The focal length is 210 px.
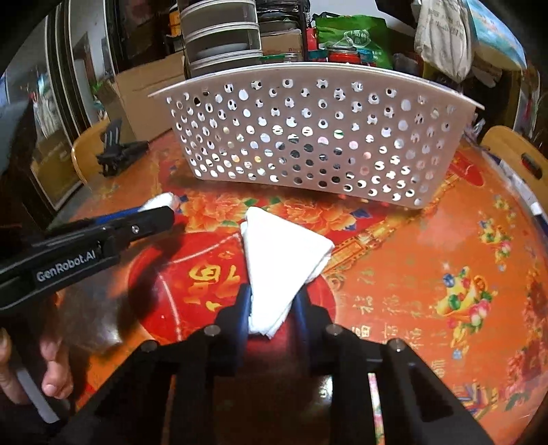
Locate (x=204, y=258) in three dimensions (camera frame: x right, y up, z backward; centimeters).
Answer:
(-5.6, -2.0, -17.0)

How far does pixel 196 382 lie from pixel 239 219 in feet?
0.522

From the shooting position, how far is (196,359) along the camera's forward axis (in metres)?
0.060

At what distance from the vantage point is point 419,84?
8.2 cm

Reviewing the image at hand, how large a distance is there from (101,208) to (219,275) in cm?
26.3

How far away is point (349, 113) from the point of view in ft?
0.395

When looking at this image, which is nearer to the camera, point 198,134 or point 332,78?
point 332,78

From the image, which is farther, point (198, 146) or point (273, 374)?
point (198, 146)

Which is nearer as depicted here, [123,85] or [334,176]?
[334,176]

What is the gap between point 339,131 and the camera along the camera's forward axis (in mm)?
135

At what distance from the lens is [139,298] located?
148 millimetres

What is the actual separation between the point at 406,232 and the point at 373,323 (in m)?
0.095

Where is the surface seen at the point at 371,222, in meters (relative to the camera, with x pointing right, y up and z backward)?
(0.091, 0.012, -0.177)

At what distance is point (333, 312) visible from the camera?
12.9 cm

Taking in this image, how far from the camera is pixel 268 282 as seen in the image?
0.118 metres

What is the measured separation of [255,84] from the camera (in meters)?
0.122

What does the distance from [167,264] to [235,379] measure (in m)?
0.114

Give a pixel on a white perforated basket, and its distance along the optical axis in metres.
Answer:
(308,136), 0.147 metres
